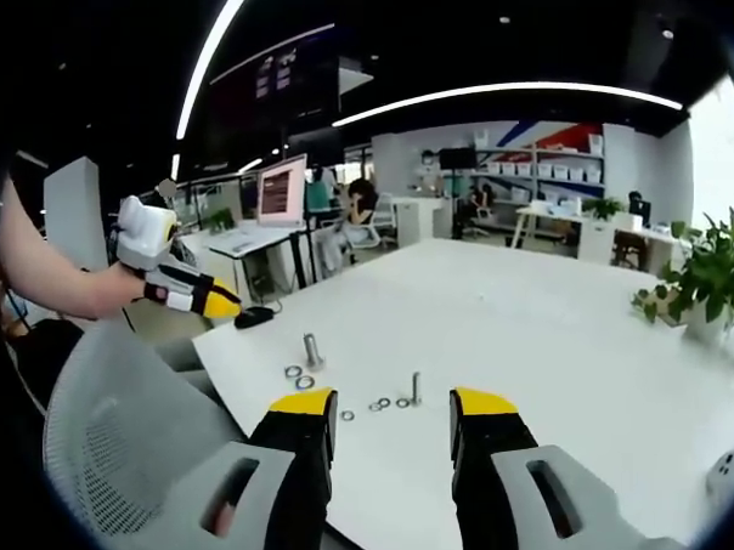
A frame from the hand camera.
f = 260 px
[INFO] nearest pick (pixel [371, 317], pixel [570, 349]): pixel [570, 349]
[INFO] nearest pick (pixel [406, 215], pixel [498, 412]): pixel [498, 412]
[INFO] nearest pick (pixel [555, 157], pixel [265, 323]): pixel [265, 323]
